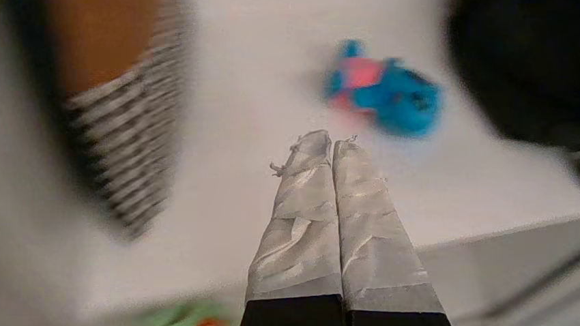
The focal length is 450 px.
Judging by depth only, is the spot at x=480, y=119 nearer to the viewer than the spot at x=162, y=46? Write 1 for yes and 0 for no. 0
From the camera's point of view, is the spot at x=490, y=75 or the spot at x=165, y=154 farther away? the spot at x=490, y=75
The spot at x=432, y=96: more than 40 centimetres from the lens or not? Write 1 for yes and 0 for no. 1
